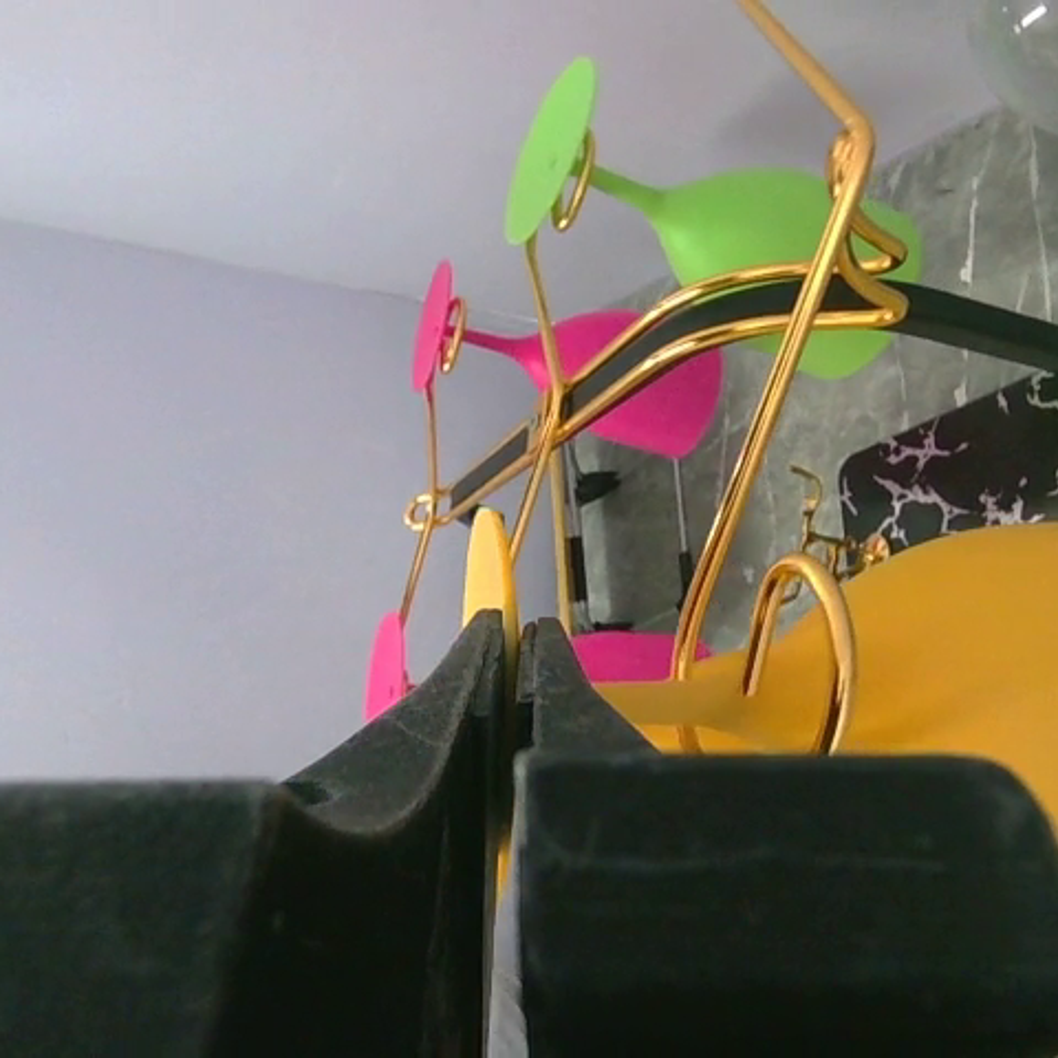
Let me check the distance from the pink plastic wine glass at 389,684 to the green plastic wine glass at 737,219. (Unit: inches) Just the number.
10.1
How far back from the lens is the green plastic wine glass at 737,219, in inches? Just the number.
14.2
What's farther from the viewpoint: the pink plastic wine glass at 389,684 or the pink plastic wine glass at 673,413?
pink plastic wine glass at 673,413
